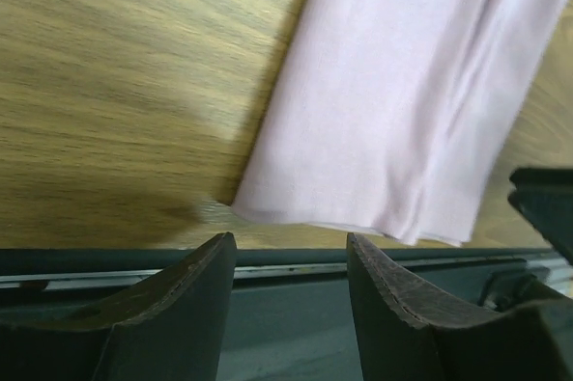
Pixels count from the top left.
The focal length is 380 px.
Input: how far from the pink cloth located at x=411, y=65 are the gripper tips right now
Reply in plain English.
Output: About 11.1 cm.
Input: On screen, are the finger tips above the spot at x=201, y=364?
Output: Yes.
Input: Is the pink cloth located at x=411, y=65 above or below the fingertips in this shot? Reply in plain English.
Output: In the shot, the pink cloth located at x=411, y=65 is above the fingertips.
